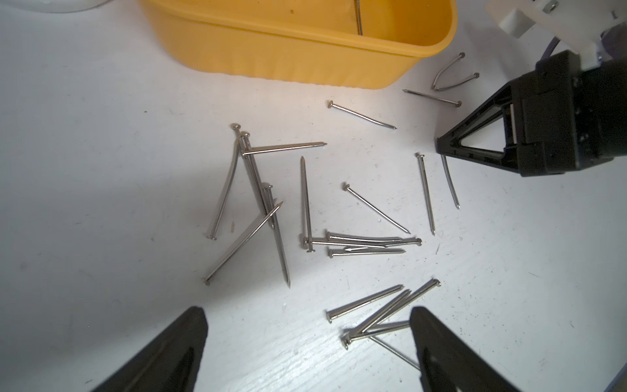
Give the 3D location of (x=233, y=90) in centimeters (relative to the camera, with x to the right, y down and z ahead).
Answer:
(-6.4, -7.9, 18.2)

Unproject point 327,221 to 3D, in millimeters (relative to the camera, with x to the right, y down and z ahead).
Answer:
(14, 23, 185)

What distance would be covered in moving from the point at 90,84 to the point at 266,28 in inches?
5.20

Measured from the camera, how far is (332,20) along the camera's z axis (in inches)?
8.72

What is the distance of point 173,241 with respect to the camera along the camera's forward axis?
0.151 m

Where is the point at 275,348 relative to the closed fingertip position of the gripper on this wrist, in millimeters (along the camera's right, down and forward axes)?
(-25, 54, 61)

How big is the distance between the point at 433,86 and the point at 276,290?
0.259 m

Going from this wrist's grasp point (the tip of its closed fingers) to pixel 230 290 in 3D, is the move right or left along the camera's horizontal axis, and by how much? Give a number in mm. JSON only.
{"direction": "left", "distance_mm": 57}

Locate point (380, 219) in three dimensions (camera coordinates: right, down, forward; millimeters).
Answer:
(63, 23, 200)

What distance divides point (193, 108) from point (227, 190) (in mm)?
67

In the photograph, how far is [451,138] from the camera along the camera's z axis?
20.9cm

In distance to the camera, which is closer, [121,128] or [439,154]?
[121,128]

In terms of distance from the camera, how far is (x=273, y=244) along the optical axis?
0.555 feet

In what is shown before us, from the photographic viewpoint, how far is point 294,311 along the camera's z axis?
0.165 m

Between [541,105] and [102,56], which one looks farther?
[102,56]

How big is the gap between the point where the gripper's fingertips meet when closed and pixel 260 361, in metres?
0.090

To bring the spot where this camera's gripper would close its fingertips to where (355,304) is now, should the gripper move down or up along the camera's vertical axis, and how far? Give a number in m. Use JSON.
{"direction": "down", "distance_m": 0.035}

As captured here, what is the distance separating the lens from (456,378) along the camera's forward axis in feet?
0.217

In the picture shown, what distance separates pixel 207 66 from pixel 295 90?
7.2cm

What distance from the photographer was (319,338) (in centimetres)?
16.6

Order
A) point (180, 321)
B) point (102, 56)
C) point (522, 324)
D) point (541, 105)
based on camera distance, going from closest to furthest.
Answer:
point (180, 321) → point (541, 105) → point (102, 56) → point (522, 324)

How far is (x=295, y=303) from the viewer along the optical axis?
16.6cm

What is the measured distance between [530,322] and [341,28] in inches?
13.58

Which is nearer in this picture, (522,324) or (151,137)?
(151,137)

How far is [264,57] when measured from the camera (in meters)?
0.159

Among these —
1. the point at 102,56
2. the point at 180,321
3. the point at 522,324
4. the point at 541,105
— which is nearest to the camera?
the point at 180,321

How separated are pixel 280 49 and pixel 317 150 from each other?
3.00 inches
